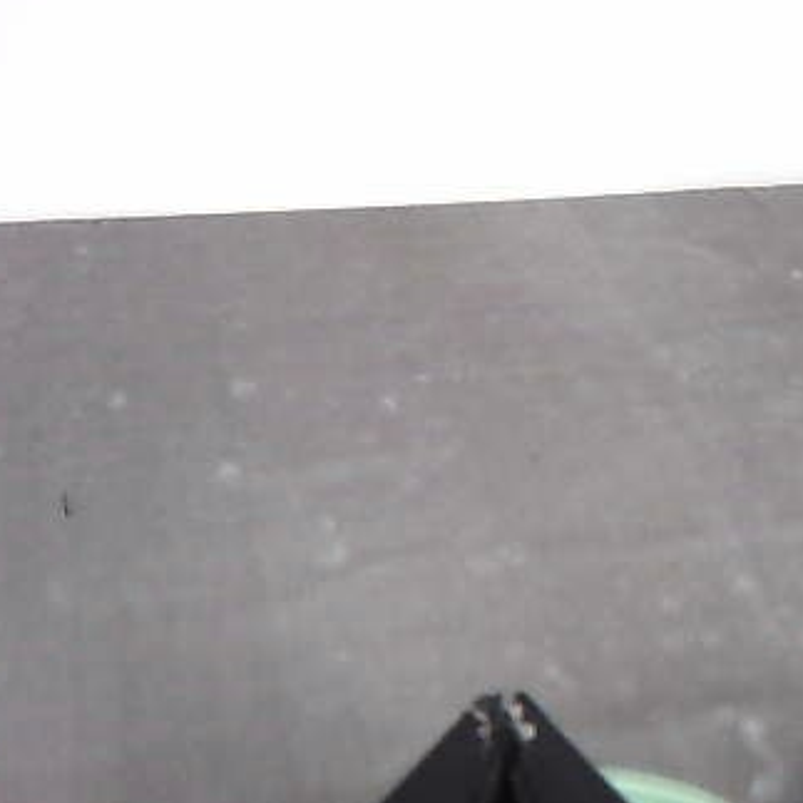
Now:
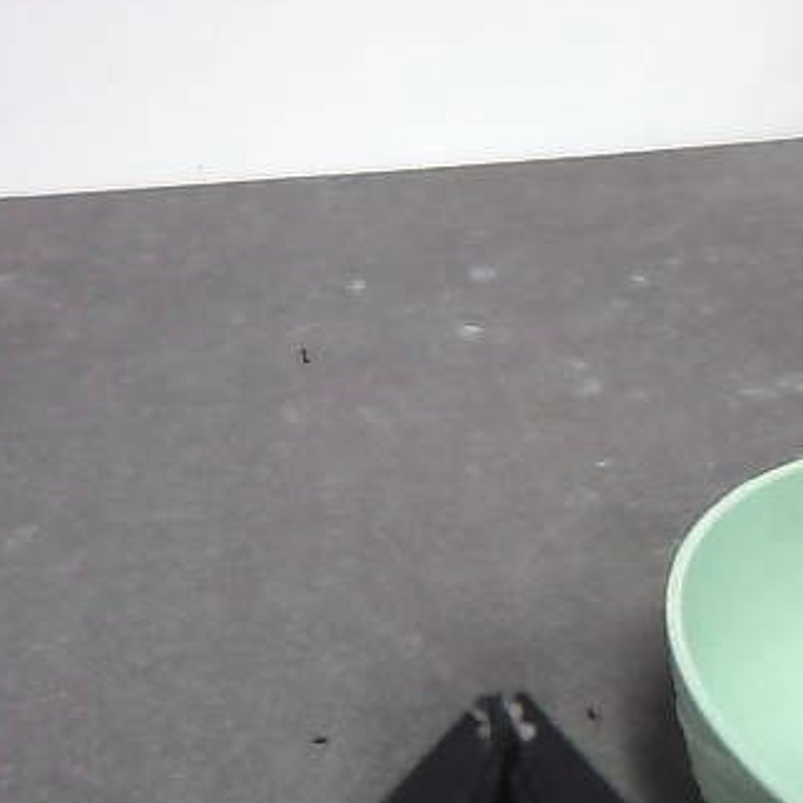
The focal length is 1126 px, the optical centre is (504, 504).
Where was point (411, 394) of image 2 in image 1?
[171, 561]
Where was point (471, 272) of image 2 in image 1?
[231, 385]
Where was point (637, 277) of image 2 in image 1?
[387, 399]
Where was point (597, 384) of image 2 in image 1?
[342, 550]
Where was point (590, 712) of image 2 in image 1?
out of view
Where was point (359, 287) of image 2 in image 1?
[120, 403]
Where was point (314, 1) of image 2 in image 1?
[67, 55]
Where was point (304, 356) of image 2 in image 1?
[66, 506]
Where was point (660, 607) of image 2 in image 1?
out of view
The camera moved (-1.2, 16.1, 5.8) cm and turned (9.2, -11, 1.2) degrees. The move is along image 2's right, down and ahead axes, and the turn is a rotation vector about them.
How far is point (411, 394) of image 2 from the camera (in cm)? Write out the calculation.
Same point in image 1: (171, 561)
Lens distortion: small
With the camera's turn undone = (171, 561) rotated by (-9.2, 11, -1.2) degrees = (395, 745)
Disparity in y = 745 - 394 = 351 px
Pixels from centre = 745 - 504 = 241 px
Depth = (focal length · move down - pixels from centre · move ahead) / disparity = (1126 · 16.1 - 241 · 5.8) / 351 = (18128.6 - 1397.8) / 351 = 16730.8 / 351 = 47.7 cm
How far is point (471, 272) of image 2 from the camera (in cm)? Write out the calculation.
Same point in image 1: (231, 385)
Lens distortion: small
With the camera's turn undone = (231, 385) rotated by (-9.2, 11, -1.2) degrees = (453, 571)
Disparity in y = 571 - 272 = 299 px
Pixels from centre = 571 - 504 = 67 px
Depth = (focal length · move down - pixels from centre · move ahead) / disparity = (1126 · 16.1 - 67 · 5.8) / 299 = (18128.6 - 388.6) / 299 = 17740 / 299 = 59.3 cm
